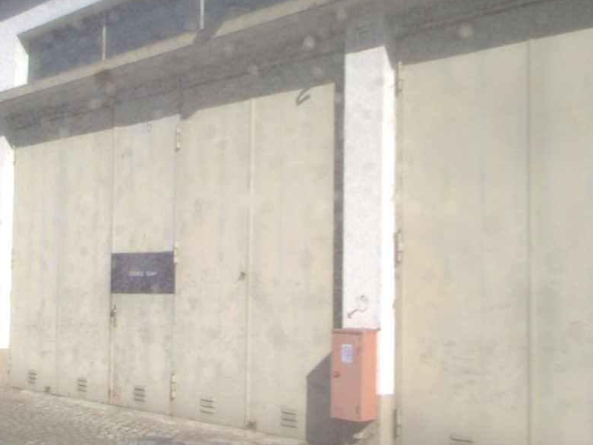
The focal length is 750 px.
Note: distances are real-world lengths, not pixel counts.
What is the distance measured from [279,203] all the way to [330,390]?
182 cm

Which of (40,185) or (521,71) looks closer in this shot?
(521,71)

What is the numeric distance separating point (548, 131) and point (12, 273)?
735 cm

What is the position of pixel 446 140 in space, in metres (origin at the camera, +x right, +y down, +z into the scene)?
(1.22, -0.65, 6.46)

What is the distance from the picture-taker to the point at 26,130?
10.1 meters

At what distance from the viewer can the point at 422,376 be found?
6.40 m

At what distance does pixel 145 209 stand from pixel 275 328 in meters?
2.29

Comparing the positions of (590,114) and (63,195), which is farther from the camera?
(63,195)

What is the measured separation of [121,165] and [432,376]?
14.7ft

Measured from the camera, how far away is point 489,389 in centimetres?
608

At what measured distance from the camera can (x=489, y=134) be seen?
245 inches

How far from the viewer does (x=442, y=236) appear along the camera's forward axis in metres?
6.40

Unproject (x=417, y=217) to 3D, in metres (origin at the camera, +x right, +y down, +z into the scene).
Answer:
(1.00, -0.03, 6.55)

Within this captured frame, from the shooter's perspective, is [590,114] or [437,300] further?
[437,300]

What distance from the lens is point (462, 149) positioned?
638cm

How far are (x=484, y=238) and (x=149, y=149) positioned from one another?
13.4ft

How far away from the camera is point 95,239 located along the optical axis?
9022 mm

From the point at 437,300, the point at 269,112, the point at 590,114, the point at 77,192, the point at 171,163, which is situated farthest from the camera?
the point at 77,192

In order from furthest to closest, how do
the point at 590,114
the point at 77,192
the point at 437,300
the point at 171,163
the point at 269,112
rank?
the point at 77,192 → the point at 171,163 → the point at 269,112 → the point at 437,300 → the point at 590,114

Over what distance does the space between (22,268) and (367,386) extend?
5.74 metres

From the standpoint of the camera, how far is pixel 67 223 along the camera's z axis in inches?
370

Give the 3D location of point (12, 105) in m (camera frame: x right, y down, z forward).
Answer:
(-3.95, -1.58, 10.06)

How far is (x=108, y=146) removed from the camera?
9.02 m
